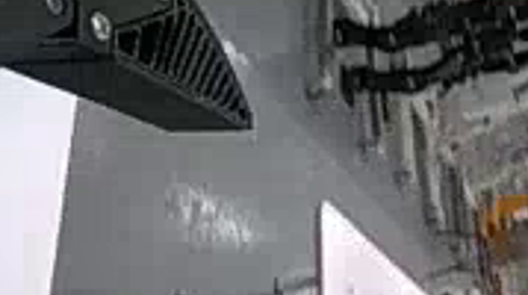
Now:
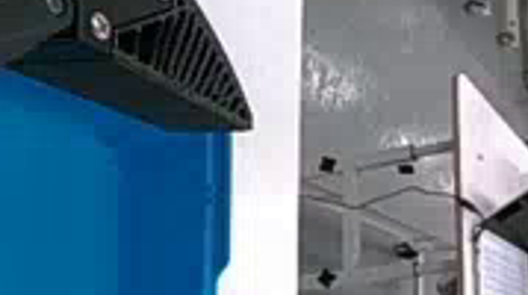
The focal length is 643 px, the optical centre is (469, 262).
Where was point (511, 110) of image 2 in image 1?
[411, 245]
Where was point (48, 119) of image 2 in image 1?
out of view
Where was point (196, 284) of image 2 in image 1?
out of view
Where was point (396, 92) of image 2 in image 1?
[283, 229]
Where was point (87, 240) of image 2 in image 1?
out of view
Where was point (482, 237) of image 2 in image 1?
out of view
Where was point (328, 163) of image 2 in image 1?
out of view
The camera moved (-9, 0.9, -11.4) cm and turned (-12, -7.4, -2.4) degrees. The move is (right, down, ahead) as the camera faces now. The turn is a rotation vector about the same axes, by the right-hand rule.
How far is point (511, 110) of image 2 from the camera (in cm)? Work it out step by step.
Same point in image 1: (411, 245)
Lens distortion: small
Without the rotation = (411, 245) rotated by (12, 7.4, 2.4) degrees = (498, 107)
Shift in x = 498 − 511 = -13 px
Pixels from centre = 498 − 469 = 29 px
Depth = (focal length × move right − pixels from centre × move ahead) / shift = (643 × (-9) − 29 × (-11.4)) / (-13) = (-5787 − (-330.6)) / (-13) = -5456.4 / (-13) = 419.7 cm
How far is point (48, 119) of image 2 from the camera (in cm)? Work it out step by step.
Same point in image 1: out of view, so can't triangulate
Estimated depth ≈ 39.4 cm
